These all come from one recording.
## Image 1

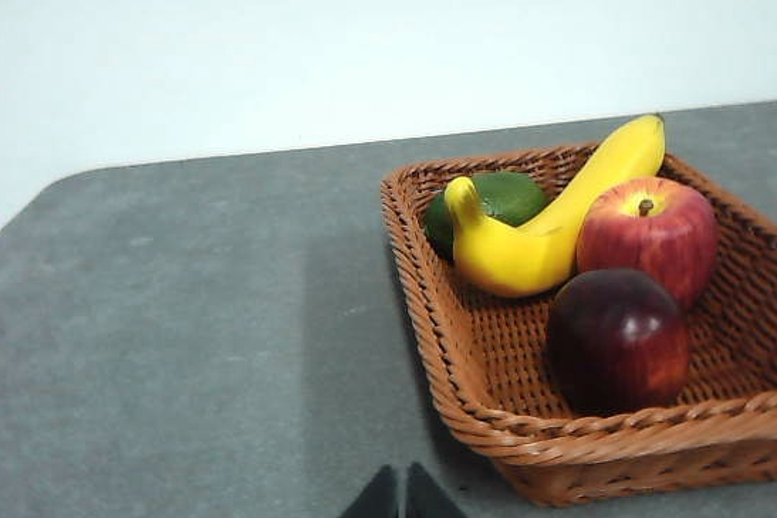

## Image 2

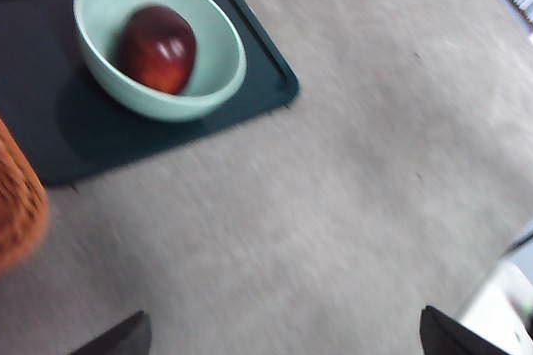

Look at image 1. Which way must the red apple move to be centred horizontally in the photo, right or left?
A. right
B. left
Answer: B.
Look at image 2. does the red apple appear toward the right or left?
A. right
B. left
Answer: B.
